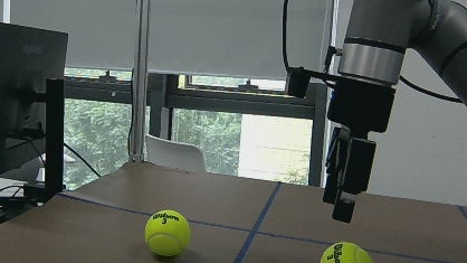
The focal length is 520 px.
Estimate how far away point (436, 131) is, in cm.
223.1
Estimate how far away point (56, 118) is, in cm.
116.9
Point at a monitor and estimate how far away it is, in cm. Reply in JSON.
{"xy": [9, 65], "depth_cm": 107.6}
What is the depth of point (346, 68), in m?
0.652
